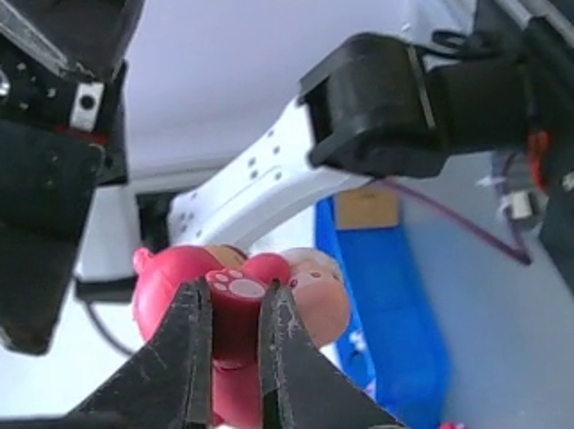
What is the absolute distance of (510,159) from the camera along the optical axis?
1.721 ft

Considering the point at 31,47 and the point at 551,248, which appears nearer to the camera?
the point at 31,47

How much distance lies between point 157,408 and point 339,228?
2.573ft

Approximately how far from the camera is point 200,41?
0.735 m

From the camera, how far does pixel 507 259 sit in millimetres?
569

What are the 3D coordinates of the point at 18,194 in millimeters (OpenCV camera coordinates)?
(-103, -8, 264)

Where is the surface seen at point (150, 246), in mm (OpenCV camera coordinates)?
(-122, 29, 620)

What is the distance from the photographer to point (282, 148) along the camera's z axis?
1.594 feet

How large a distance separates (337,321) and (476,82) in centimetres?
32.7

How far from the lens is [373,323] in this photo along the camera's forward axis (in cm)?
77.8

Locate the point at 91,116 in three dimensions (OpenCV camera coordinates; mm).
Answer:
(-75, -37, 263)

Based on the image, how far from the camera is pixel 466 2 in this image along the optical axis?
0.575 metres

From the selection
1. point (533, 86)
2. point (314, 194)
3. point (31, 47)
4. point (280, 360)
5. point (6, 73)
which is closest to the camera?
point (280, 360)

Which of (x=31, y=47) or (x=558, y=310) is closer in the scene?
(x=31, y=47)

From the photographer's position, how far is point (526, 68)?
0.463m

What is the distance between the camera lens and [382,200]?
84.5 cm

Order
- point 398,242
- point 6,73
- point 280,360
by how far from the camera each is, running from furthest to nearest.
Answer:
point 398,242, point 6,73, point 280,360

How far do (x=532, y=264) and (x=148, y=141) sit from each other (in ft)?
1.517

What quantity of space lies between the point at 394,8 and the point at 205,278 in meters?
0.664

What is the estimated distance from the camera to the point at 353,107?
433 mm

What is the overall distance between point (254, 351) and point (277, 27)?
67.6cm

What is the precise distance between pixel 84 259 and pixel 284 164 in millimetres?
182

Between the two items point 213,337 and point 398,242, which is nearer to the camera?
point 213,337
